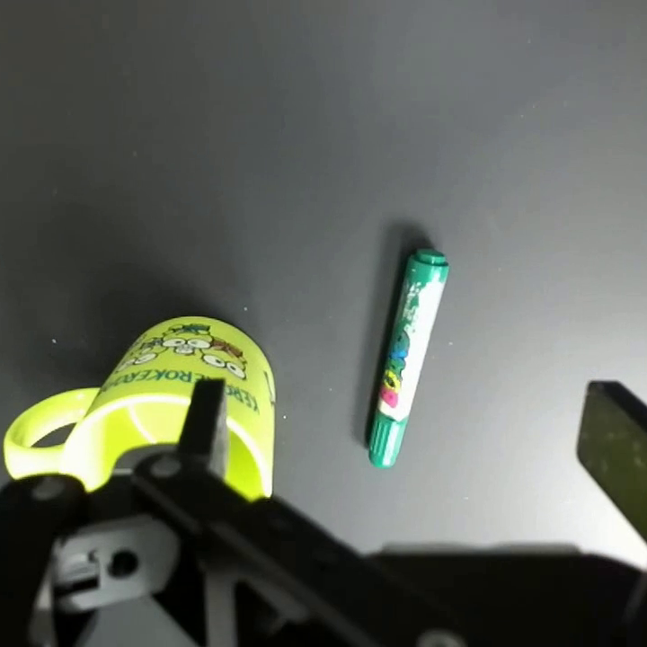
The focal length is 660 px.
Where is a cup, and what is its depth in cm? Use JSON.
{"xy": [169, 376], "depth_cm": 26.6}
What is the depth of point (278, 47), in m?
0.300
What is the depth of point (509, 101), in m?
0.303
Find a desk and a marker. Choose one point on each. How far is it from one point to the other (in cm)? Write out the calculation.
Desk: pixel (559, 225), depth ≈ 32.1 cm
Marker: pixel (409, 345), depth ≈ 32.3 cm
Offset across the image ≈ 9.3 cm
Depth offset = 32.3 − 32.1 = 0.2 cm
Straight-line distance = √(offset across the image² + depth offset²) = √(9.3² + 0.2²) = 9.3 cm
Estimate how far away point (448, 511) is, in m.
0.380
